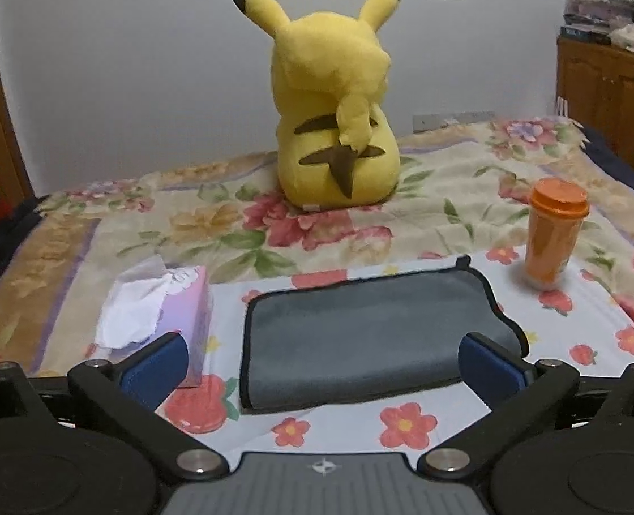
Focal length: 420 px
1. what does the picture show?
A two-jawed gripper faces a flowery bed with a grey cloth-like mat, a tissue box, an orange-lidded cup and a yellow plush toy seen from behind.
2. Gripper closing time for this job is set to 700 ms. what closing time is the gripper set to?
The gripper closing time is set to 700 ms.
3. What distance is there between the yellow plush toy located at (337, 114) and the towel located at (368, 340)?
approx. 41.0 centimeters
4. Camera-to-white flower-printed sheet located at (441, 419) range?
approx. 37.3 centimeters
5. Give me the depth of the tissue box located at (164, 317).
approx. 43.9 centimeters
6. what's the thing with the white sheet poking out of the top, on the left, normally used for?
It holds tissues so you can pull them out one at a time.
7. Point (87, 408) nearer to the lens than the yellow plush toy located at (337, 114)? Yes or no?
yes
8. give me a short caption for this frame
Gripper facing items on a floral bed
